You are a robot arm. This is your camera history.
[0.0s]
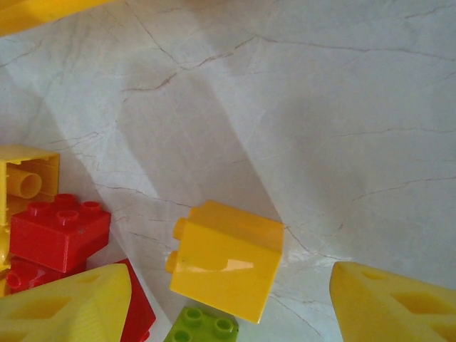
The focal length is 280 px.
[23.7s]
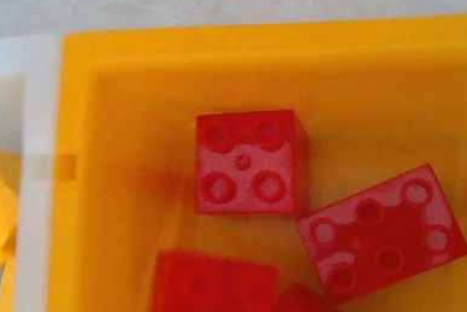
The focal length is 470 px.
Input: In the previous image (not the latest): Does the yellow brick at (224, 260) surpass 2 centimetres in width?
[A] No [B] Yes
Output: B
